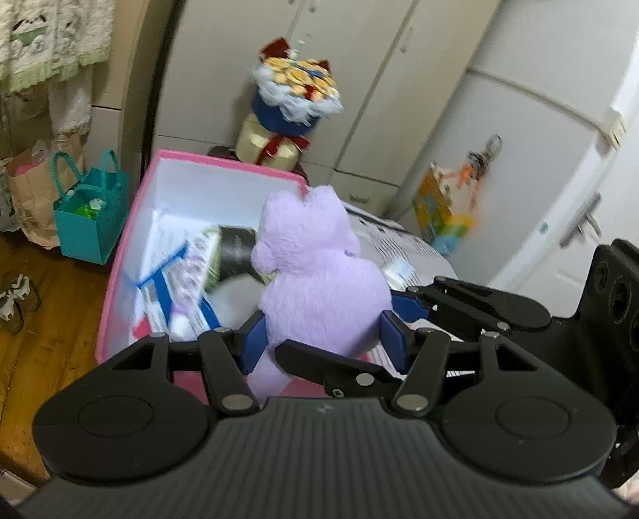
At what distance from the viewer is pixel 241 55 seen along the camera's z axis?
2.548 ft

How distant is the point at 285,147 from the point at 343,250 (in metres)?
0.739

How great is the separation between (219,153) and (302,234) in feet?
2.795

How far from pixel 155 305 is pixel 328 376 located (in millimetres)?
246

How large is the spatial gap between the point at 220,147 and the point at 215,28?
411 mm

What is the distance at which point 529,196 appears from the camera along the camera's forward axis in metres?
0.724

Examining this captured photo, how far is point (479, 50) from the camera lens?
940 mm

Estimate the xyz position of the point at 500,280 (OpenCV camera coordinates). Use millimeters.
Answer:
(556, 105, 812)

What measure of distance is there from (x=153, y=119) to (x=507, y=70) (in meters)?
1.284

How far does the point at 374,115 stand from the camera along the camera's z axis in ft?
3.434

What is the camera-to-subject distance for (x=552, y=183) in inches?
25.48

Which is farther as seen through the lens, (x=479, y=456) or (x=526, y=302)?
(x=526, y=302)

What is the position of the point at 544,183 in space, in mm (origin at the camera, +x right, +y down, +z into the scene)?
(644, -183, 673)

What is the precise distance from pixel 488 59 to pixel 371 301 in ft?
4.157

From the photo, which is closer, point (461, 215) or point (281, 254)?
point (281, 254)

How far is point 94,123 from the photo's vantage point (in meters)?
0.838

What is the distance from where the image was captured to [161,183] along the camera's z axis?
1.171ft

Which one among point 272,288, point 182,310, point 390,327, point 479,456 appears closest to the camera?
point 479,456

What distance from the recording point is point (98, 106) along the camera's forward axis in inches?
31.46

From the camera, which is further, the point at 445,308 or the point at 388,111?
the point at 388,111

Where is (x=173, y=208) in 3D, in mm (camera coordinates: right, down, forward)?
(-214, -54, 389)

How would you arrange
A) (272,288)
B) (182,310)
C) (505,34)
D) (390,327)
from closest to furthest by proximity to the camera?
(390,327), (272,288), (182,310), (505,34)

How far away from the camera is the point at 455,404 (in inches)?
2.16
